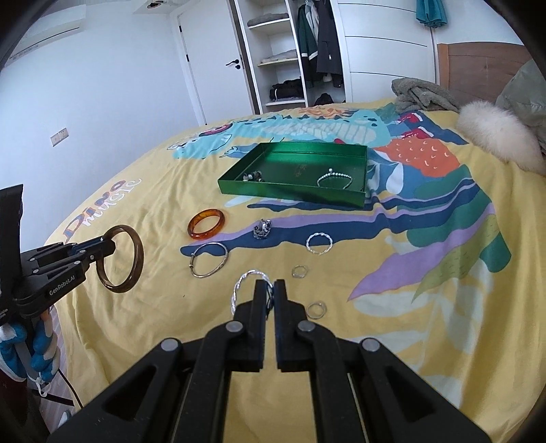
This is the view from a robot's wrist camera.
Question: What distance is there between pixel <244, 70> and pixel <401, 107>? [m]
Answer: Roughly 1.663 metres.

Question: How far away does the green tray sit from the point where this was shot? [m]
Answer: 0.376 metres or so.

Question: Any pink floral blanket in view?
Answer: No.

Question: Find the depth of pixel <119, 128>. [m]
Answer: Roughly 1.432 metres from the viewpoint.

